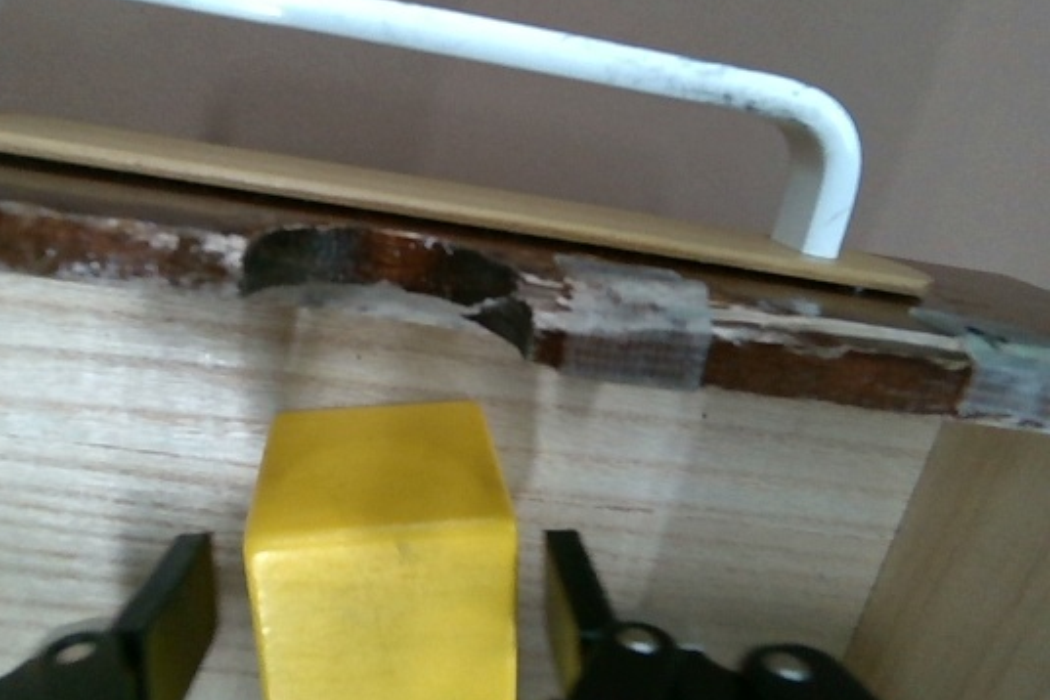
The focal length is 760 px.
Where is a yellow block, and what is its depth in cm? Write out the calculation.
Location: (382, 521)
Opposite edges: (248, 579), (515, 562)
Size in pixels = sqrt((515 - 248)^2 + (579 - 562)^2) = 268 px
Physical size: about 4.8 cm
Depth = focal length * physical size / size in pixels = 760 * 4.8 / 268 = 13.6 cm
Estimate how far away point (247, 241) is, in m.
0.099
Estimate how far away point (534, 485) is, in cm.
18.7
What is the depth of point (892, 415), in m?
0.189
